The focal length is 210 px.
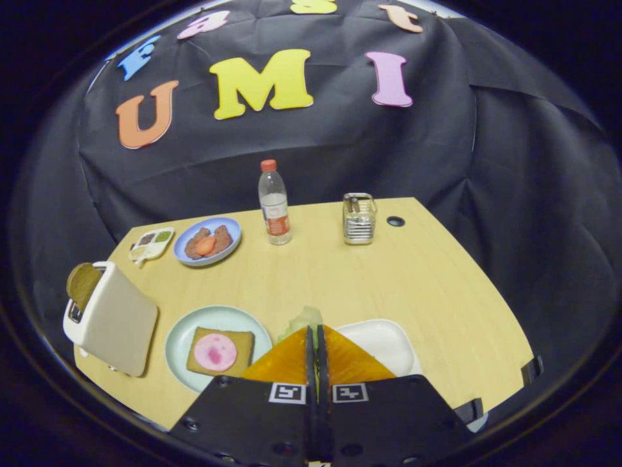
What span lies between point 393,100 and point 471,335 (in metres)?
0.84

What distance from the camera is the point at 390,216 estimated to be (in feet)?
2.01

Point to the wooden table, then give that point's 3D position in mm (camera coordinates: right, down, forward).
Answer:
[353, 279], at (84, 106, 402)

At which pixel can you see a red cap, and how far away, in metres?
(269, 165), 0.405 metres

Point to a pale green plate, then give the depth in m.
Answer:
[178,337], 0.268 m

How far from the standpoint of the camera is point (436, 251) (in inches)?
17.66

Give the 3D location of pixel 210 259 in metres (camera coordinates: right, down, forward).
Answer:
(-0.238, 0.070, 0.451)

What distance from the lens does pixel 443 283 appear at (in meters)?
0.36

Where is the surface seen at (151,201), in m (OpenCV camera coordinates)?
(-0.674, -0.159, 0.674)

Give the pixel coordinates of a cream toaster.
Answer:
(115, 320)

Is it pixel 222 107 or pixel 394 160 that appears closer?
pixel 222 107

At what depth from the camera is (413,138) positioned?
2.217ft

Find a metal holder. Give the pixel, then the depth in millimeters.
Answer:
(359, 218), 480 millimeters

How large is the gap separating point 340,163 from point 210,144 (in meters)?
0.49

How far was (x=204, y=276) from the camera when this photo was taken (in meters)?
0.43

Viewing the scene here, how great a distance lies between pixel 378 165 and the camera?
0.75m

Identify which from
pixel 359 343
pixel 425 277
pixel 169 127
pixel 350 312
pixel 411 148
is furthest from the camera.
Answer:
pixel 411 148

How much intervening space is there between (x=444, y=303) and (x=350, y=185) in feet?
2.02

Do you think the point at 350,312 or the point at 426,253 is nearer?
the point at 350,312

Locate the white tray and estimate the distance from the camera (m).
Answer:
(381,343), 0.265 m

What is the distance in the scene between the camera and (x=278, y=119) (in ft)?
2.02

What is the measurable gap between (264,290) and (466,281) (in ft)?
1.42

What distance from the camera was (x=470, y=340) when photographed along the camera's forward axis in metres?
0.23
